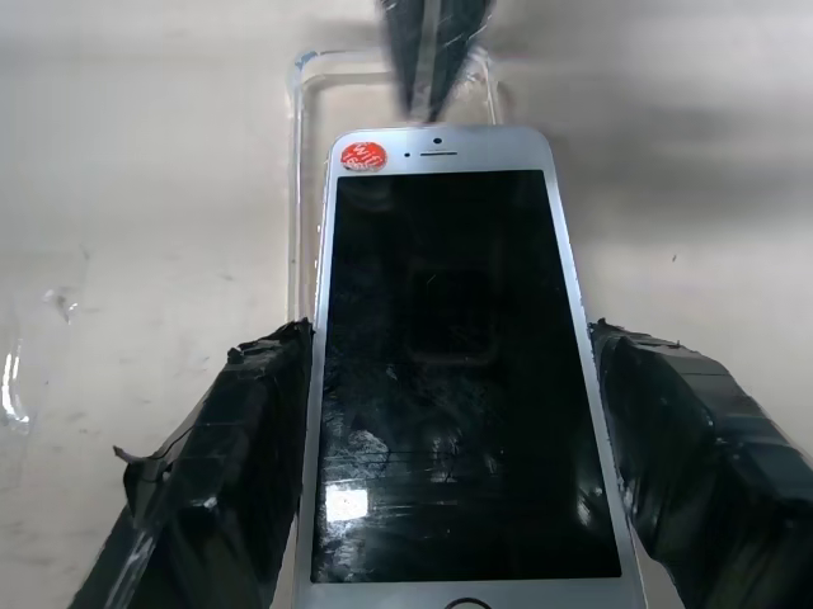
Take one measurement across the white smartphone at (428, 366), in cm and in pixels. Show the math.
Actual span: about 5.3 cm
Opposite edges: (313, 366), (593, 366)
Apparent span = 593 - 313 = 280 px
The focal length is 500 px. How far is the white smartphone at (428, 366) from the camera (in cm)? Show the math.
Distance = focal length * actual span / apparent span = 500 * 5.3 / 280 = 9.5 cm
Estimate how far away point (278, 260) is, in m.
0.127
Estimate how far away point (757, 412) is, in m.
0.063
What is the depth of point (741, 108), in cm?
14.9
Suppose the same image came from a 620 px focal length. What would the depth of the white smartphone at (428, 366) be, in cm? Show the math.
Distance = focal length * actual span / apparent span = 620 * 5.3 / 280 = 11.7 cm
